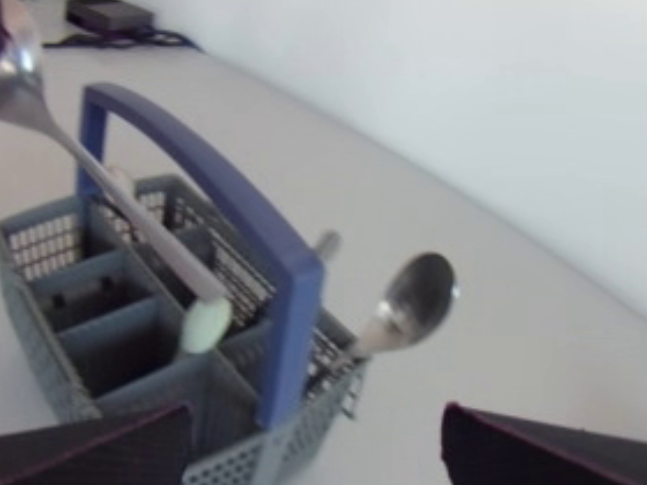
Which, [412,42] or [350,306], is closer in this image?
[350,306]

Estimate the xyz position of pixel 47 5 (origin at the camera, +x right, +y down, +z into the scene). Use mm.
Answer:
(-752, -665, 1198)

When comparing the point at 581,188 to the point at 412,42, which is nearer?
the point at 581,188

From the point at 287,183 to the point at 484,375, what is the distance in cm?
34.1

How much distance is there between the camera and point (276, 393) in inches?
8.68

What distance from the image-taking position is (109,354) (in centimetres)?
29.1

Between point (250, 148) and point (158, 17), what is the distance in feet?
2.06

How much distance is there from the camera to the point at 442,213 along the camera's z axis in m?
0.70

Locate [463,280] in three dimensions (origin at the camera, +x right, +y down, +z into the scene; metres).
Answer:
(0.160, 0.043, 0.587)

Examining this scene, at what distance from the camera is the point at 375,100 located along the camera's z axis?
2.712 ft

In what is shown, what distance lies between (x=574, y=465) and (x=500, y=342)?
0.48m

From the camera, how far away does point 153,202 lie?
0.40 m

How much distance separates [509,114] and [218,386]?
23.08 inches

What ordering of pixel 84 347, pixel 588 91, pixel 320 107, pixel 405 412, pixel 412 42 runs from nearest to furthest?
1. pixel 84 347
2. pixel 405 412
3. pixel 588 91
4. pixel 412 42
5. pixel 320 107

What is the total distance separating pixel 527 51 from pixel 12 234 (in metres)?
0.64

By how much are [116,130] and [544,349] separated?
2.008ft

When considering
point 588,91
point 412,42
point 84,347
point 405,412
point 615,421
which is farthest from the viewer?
point 412,42

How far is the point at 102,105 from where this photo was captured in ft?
0.91

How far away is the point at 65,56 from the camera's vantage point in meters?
0.89

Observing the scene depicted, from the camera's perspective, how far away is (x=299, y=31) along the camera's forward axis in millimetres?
878

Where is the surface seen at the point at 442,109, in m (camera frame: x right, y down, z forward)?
(0.177, -0.200, 0.757)

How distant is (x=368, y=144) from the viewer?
2.708 ft

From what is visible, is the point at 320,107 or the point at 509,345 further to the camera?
the point at 320,107
